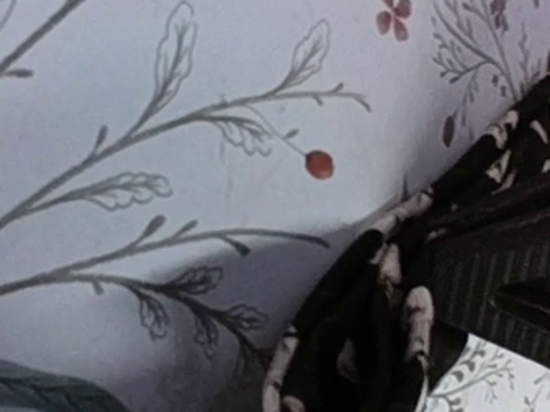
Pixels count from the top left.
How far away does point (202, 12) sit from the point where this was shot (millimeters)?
86 mm.
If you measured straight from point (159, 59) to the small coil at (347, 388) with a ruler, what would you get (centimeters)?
6.6 cm.
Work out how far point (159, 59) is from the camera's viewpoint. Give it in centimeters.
8.2 cm.
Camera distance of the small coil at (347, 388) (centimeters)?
9.8 cm.
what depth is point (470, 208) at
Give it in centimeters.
12.1 cm.
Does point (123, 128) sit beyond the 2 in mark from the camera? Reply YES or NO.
YES.
